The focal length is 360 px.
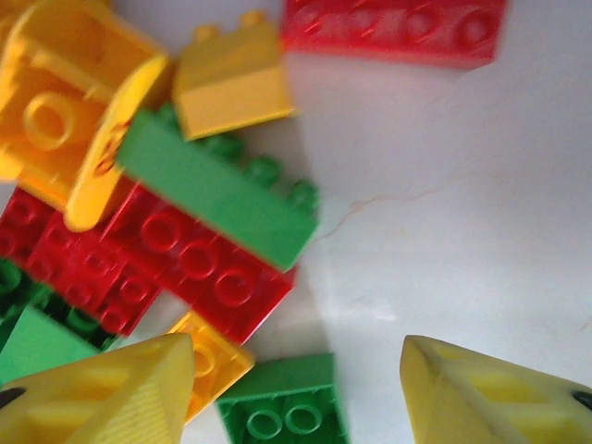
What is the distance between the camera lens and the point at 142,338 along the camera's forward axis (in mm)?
163

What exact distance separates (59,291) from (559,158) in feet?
0.622

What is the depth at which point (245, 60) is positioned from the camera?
0.103 m

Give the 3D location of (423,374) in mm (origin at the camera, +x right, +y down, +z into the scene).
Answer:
(29, 34, 80)

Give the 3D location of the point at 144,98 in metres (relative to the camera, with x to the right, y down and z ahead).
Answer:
(-0.043, -0.035, 0.104)

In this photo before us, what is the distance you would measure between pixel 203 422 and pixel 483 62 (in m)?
0.187

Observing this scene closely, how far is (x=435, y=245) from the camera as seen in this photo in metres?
0.139

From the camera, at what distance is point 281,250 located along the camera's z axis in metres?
0.112

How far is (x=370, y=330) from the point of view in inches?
5.97

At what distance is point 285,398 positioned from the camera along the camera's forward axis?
14.3 cm

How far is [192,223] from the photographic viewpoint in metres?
0.125

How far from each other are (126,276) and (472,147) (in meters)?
0.133

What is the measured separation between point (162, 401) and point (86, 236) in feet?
0.259

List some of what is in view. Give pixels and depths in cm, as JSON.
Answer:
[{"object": "small green brick", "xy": [282, 402], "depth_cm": 14.3}]

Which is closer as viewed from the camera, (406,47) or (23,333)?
(406,47)

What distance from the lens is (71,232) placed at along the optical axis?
0.129 metres

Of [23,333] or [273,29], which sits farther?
[23,333]

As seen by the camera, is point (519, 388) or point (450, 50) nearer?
point (519, 388)
